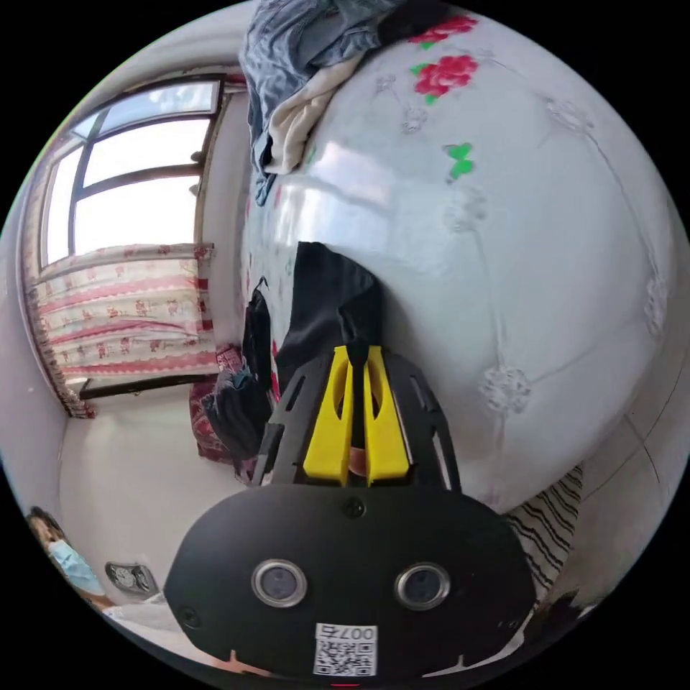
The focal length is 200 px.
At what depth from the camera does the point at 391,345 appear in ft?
0.617

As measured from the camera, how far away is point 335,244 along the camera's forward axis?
250 millimetres

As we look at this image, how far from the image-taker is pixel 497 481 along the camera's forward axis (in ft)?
0.333
